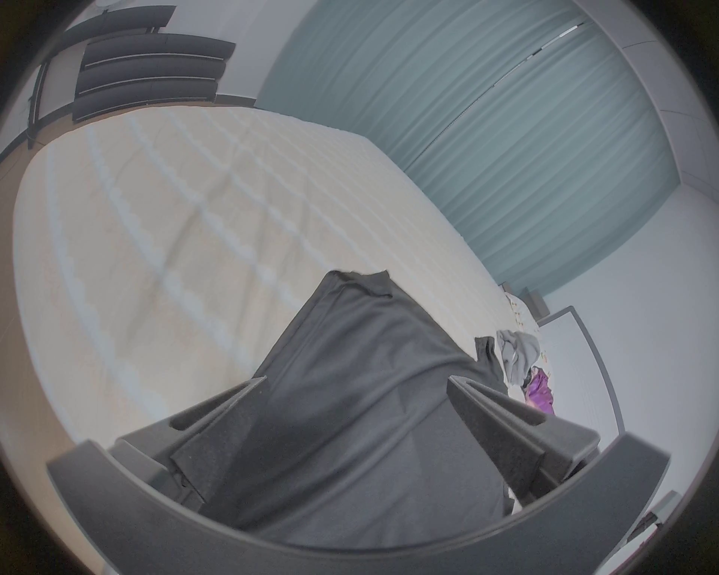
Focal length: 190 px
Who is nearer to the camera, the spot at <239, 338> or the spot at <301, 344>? the spot at <239, 338>
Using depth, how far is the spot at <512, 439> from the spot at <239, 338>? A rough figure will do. 7 in
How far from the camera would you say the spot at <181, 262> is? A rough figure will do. 5 in
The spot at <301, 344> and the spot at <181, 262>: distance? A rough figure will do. 5 in
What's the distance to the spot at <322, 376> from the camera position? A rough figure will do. 7 in
